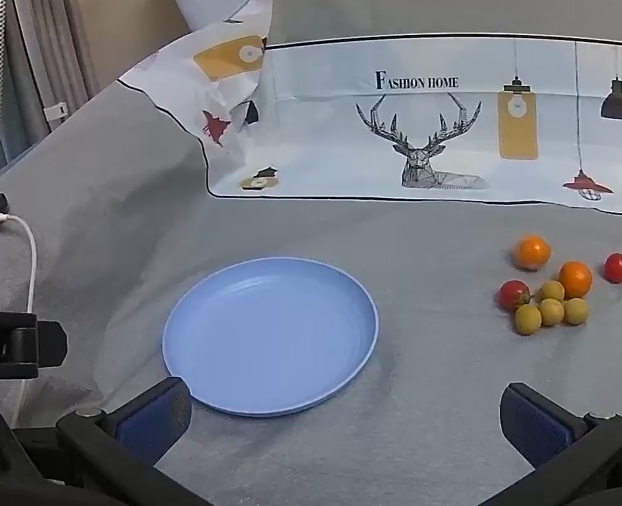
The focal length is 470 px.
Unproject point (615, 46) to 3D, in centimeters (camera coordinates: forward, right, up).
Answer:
(56.0, 44.9, 31.9)

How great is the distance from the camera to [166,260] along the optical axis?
541 millimetres

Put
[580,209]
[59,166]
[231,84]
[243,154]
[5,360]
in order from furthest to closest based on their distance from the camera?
[243,154] > [231,84] > [580,209] > [59,166] > [5,360]

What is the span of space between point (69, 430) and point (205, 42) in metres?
0.679

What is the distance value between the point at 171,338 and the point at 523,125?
0.570m

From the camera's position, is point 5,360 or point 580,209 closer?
point 5,360

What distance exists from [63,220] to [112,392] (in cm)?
16.6

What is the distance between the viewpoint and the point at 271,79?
2.391ft

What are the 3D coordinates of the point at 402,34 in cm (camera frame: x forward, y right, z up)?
(65.3, 13.2, 33.0)

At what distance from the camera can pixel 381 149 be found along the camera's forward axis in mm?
713

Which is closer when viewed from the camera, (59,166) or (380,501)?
(380,501)

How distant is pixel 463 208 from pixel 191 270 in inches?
13.40

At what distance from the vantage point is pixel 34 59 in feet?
2.459

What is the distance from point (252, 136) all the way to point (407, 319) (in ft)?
1.488

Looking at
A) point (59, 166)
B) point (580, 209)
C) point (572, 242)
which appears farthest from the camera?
point (580, 209)

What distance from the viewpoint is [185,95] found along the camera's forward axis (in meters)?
0.632

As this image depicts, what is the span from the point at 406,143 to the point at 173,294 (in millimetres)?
419

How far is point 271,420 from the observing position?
0.357m

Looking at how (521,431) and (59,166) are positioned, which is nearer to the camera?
(521,431)

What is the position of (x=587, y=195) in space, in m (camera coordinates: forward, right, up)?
(0.574, 0.379, 0.084)

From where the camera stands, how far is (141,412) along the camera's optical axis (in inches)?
3.98

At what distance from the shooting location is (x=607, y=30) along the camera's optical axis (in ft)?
1.820

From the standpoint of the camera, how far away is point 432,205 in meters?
0.596
